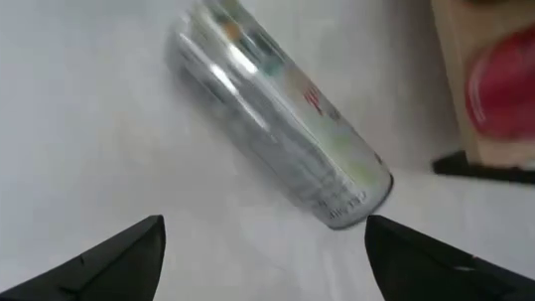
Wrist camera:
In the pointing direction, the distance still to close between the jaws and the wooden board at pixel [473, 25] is 12.4 cm.
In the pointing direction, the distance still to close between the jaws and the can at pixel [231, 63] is 8.7 cm.
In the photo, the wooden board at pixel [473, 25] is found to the right of the gripper.
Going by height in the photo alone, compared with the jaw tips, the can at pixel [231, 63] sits higher.
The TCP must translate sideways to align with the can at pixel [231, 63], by 1.4 cm left.
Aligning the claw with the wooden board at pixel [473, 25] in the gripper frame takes 13.6 cm right and 7.6 cm up.
